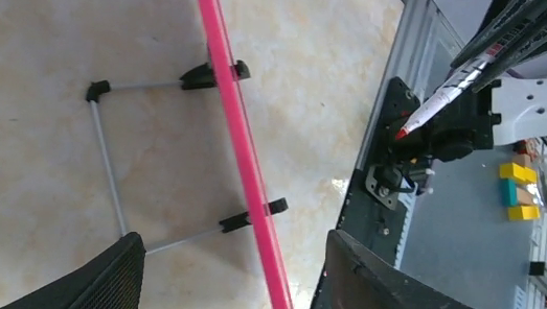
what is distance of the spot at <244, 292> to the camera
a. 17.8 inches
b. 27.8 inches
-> a
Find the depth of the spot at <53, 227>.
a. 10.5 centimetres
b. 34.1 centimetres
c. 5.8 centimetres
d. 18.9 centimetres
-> b
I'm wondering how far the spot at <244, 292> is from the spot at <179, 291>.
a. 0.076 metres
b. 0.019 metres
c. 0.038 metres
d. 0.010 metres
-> a
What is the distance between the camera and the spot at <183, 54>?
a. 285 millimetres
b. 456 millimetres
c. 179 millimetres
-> b
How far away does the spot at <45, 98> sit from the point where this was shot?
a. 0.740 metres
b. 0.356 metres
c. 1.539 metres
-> b
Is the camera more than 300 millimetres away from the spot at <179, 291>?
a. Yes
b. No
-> a
